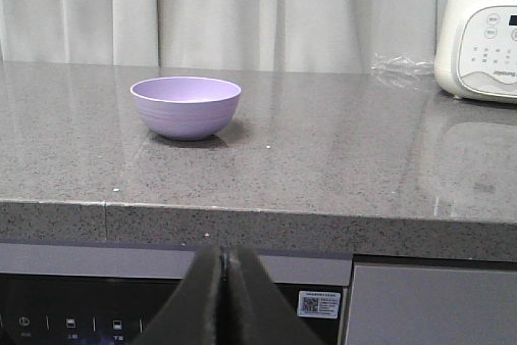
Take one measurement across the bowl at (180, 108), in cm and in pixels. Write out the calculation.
True size ≈ 11.3 cm
Edge pixels: (137, 108), (236, 108)
Size in pixels = 236 - 137 = 99 px
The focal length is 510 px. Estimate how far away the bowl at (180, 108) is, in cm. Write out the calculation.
Distance = focal length · true size / size in pixels = 510 · 11.3 / 99 = 58.2 cm
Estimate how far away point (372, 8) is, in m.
1.016
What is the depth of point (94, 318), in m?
0.511
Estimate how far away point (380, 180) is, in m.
0.509
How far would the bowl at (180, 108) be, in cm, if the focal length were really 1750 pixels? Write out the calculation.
Distance = focal length · true size / size in pixels = 1750 · 11.3 / 99 = 199.7 cm
